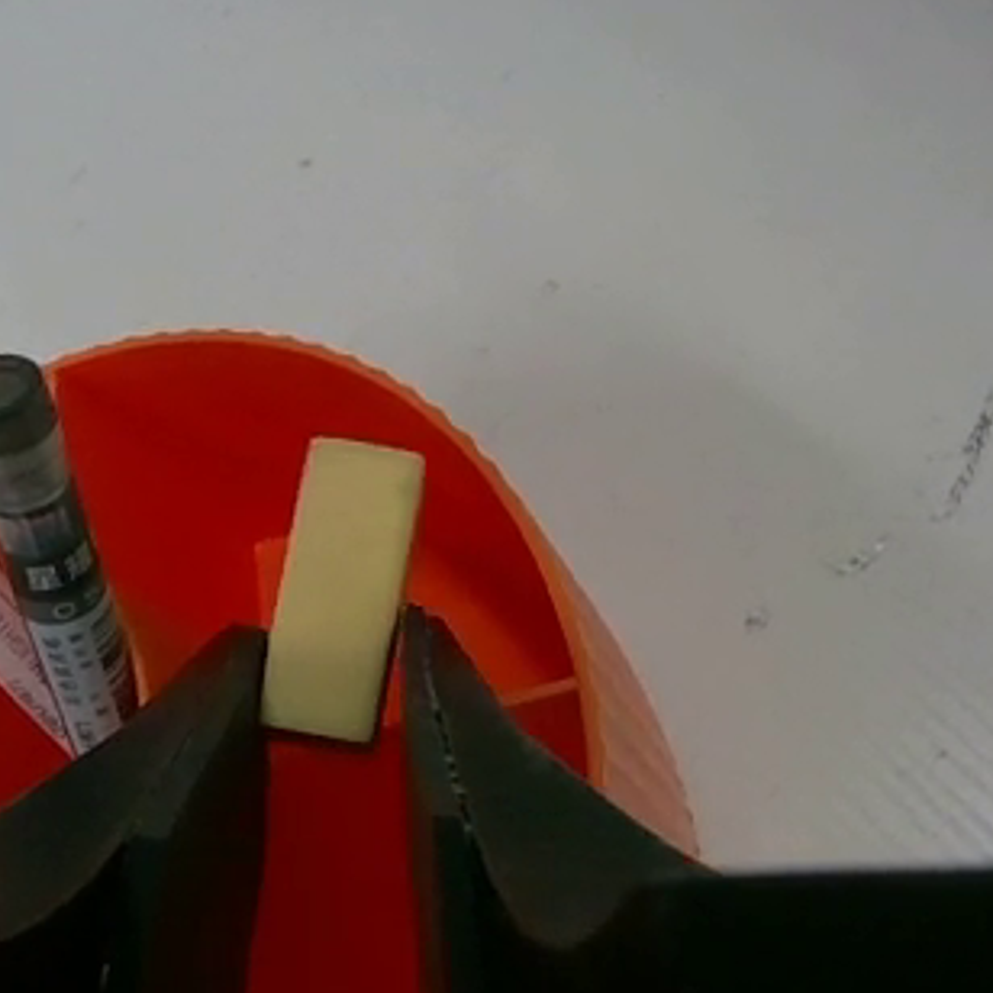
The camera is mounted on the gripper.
the blocky yellowish eraser grasp width:
0.013 m
the blocky yellowish eraser camera depth:
0.137 m
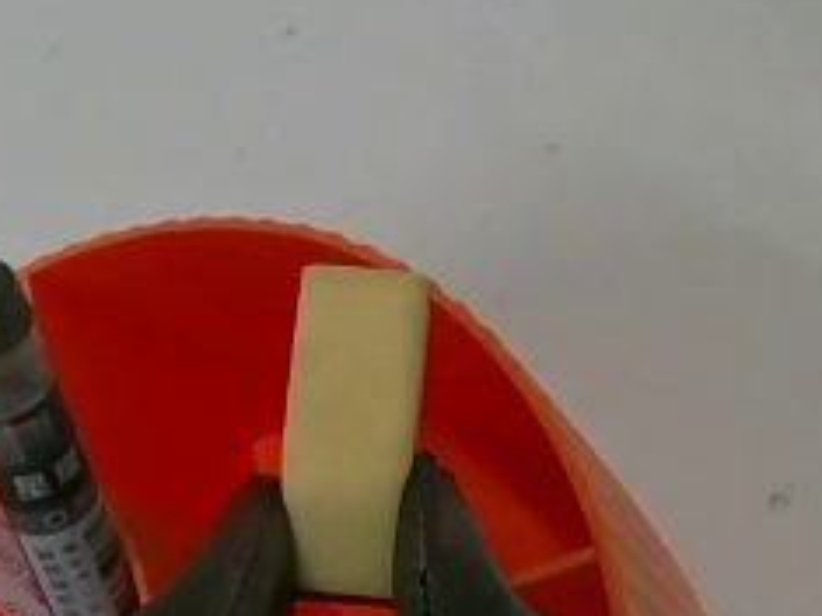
the blocky yellowish eraser camera depth:
0.138 m
